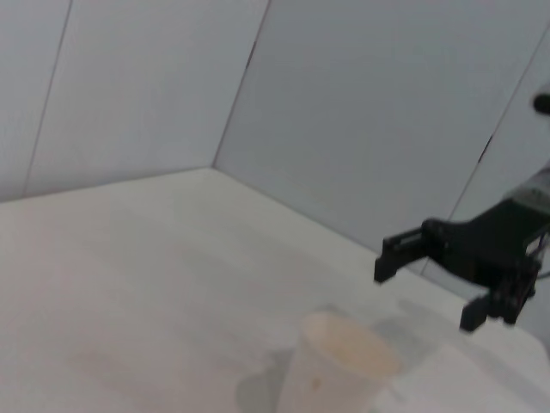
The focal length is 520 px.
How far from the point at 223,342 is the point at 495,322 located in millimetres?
492

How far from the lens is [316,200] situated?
85.6 cm

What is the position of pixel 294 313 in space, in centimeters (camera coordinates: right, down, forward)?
(2.6, 10.9, 54.7)

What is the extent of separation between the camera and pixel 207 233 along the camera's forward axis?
64.2 cm

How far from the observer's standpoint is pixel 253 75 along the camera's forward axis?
2.811 feet

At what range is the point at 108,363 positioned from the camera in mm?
371

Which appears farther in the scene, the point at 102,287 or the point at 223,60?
the point at 223,60

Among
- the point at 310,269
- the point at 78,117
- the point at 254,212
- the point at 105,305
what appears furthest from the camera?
the point at 254,212

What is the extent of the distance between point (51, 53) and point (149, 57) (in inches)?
5.76

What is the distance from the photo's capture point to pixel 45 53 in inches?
19.68

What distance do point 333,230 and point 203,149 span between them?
0.250 m

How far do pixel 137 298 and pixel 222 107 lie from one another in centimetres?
46.0

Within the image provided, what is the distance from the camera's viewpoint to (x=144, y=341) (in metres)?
0.409

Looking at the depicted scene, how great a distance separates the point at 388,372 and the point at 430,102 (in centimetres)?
51.4

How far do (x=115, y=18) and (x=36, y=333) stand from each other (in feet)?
1.133

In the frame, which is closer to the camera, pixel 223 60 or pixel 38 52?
pixel 38 52

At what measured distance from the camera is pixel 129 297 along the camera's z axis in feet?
1.491

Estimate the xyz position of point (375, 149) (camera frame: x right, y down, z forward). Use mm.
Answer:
(164, -92, 806)

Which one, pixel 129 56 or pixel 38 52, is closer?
pixel 38 52

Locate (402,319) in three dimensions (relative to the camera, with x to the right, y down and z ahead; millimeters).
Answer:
(163, 136, 644)

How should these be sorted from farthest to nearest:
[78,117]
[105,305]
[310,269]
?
1. [310,269]
2. [78,117]
3. [105,305]

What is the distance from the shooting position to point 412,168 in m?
0.793

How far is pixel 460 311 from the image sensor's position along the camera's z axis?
29.49 inches
